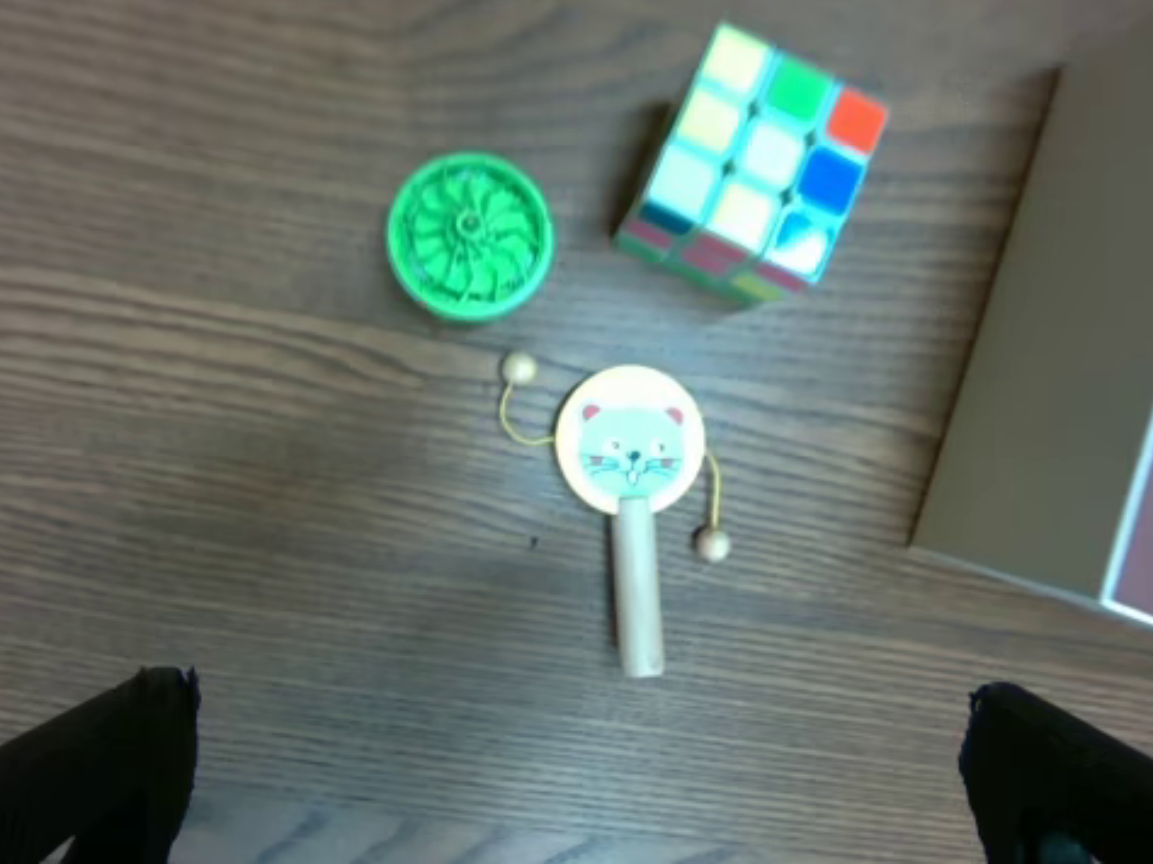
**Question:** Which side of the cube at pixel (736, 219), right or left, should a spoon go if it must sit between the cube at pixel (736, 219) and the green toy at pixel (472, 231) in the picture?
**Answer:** Left.

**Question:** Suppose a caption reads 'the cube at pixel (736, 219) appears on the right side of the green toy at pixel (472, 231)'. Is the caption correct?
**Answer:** Yes.

